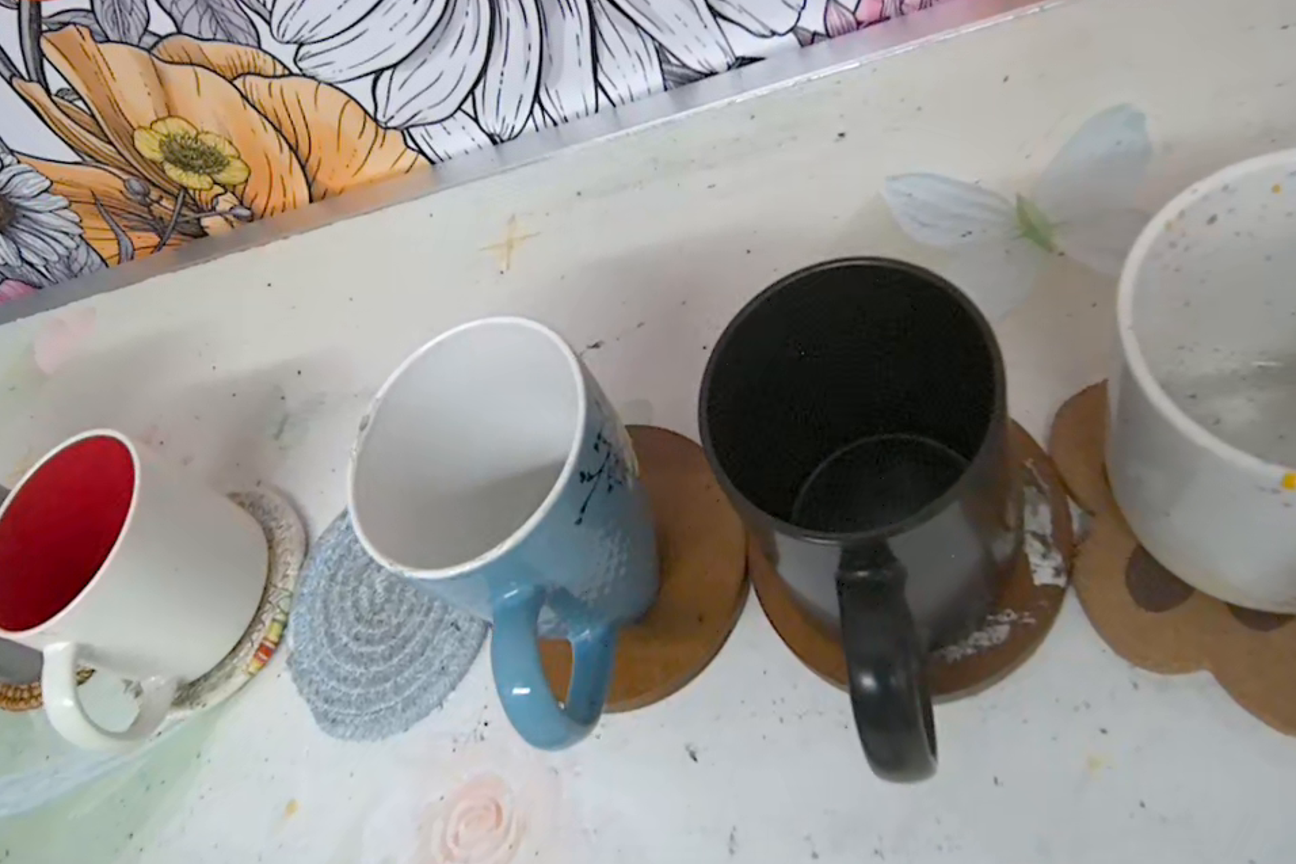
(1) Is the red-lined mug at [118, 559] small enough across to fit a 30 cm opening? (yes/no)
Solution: Yes
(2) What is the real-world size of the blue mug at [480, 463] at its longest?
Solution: 11.1 cm
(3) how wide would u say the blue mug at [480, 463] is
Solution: 6.9 cm
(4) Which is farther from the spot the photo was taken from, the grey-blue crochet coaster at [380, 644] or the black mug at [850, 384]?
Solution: The grey-blue crochet coaster
